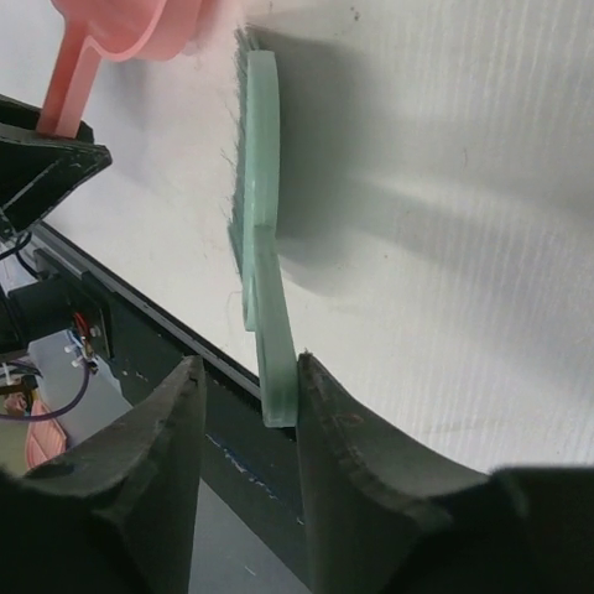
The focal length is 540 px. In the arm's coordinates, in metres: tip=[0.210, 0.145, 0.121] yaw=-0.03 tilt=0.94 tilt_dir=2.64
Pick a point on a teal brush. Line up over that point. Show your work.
Teal brush: pixel (282, 399)
Going straight down, the gripper lands at: (464, 263)
Error right in the image ≈ 0.010 m (measured in the arm's xy plane; from this camera angle, the point appears left of the landing spot)
Error up in the image ≈ -0.006 m
Image right, in the arm's axes = (cos(yaw), sin(yaw)) = (cos(-0.03), sin(-0.03)) = (1.000, -0.030)
Image up, in the arm's axes = (-sin(yaw), cos(yaw)) = (0.030, 1.000)
Move = error right * image right + error up * image up = 0.010 * (1.000, -0.030) + (-0.006) * (0.030, 1.000) = (0.010, -0.006) m
Goal = tip + move = (0.210, 0.145) + (0.010, -0.006) = (0.220, 0.139) m
Distance to move = sqrt(0.010^2 + (-0.006)^2) = 0.012 m
Lined up already (within 0.02 m)? 0.012 < 0.02, so yes
